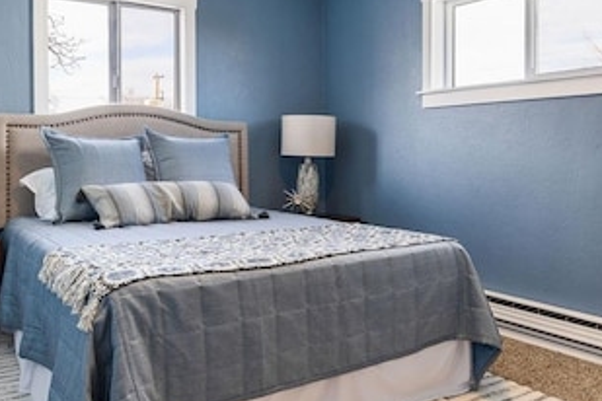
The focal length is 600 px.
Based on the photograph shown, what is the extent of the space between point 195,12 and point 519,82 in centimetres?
230

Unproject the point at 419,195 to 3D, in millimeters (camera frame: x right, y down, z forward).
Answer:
(810, -42, 4108)

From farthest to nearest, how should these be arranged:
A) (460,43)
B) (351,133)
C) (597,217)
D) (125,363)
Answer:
1. (351,133)
2. (460,43)
3. (597,217)
4. (125,363)

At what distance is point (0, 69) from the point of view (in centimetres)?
358

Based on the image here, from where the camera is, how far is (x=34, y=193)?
140 inches

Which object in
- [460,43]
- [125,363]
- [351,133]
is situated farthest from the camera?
[351,133]

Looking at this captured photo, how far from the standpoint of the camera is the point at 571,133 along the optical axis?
125 inches

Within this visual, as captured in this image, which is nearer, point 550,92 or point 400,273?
point 400,273

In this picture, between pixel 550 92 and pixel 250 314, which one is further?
pixel 550 92

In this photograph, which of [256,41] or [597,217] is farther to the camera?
[256,41]

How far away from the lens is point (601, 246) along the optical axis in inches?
121

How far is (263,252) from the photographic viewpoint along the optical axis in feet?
7.53

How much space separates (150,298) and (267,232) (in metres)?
1.09

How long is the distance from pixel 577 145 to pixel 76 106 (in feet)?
10.0

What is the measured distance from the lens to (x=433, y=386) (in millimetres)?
2535

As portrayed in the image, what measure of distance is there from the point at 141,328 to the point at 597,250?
2369mm

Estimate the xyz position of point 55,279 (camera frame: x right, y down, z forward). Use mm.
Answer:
(-870, 274, 2153)

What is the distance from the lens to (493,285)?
363 centimetres

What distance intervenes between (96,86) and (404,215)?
229 cm

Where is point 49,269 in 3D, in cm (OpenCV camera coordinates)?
(-94, 25, 226)

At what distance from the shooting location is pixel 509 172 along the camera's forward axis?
11.5 ft

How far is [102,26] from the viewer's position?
13.1ft

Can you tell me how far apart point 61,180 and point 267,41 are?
2.07 m
